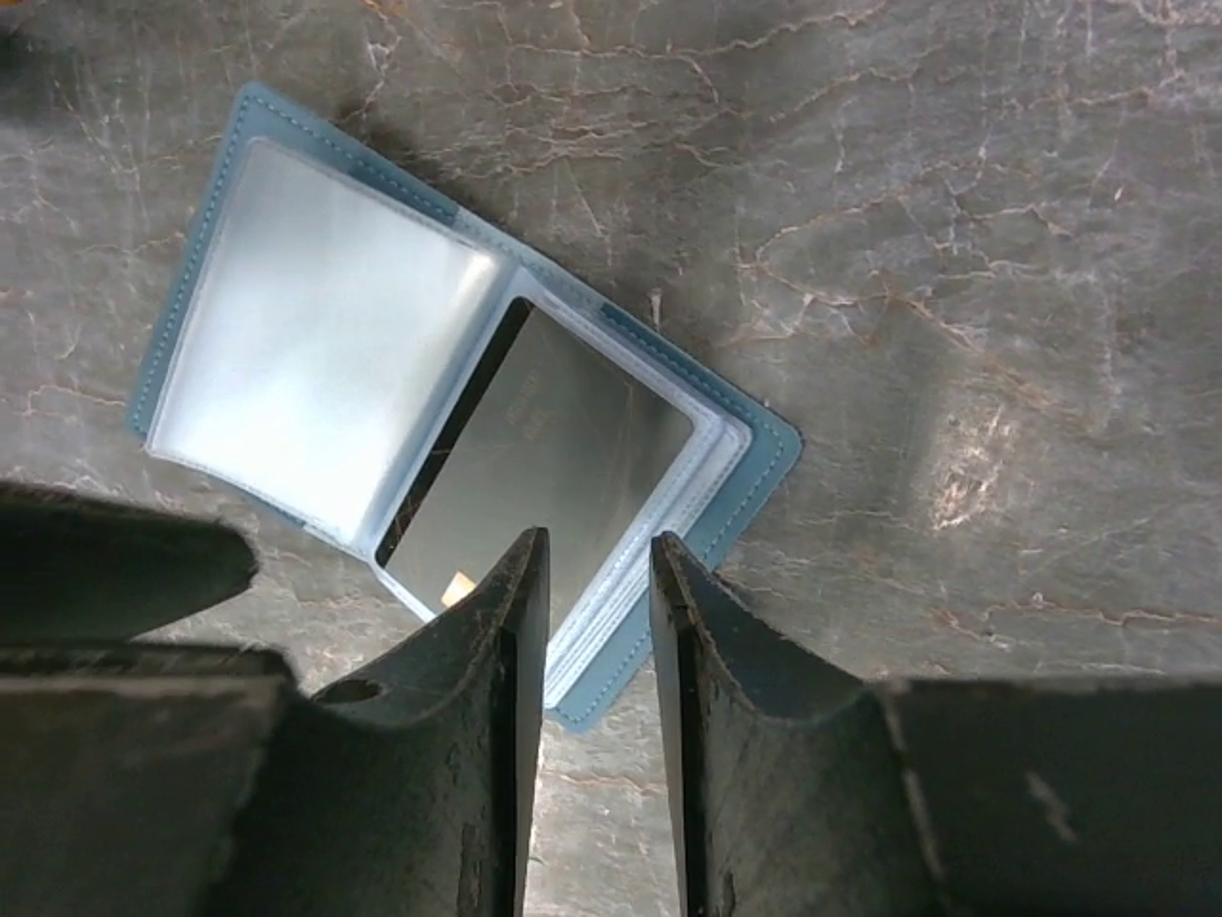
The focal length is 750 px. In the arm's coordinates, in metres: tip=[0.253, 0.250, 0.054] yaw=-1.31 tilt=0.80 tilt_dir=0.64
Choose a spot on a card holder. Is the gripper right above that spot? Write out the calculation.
Card holder: pixel (340, 297)
Going straight down, the gripper lands at: (646, 514)
Offset right in the picture ≈ -0.072 m
Offset up in the picture ≈ 0.052 m
Picture right, in the arm's axes = (cos(yaw), sin(yaw)) = (cos(-1.31), sin(-1.31)) = (0.258, -0.966)
Picture up, in the arm's axes = (-sin(yaw), cos(yaw)) = (0.966, 0.258)
Move = offset right × picture right + offset up × picture up = -0.072 × (0.258, -0.966) + 0.052 × (0.966, 0.258) = (0.032, 0.083) m
Target = tip + move = (0.253, 0.250) + (0.032, 0.083) = (0.285, 0.333) m
Distance to move = √(0.032² + 0.083²) = 0.089 m
Lined up (within 0.02 m)? 0.089 ≥ 0.02, so no
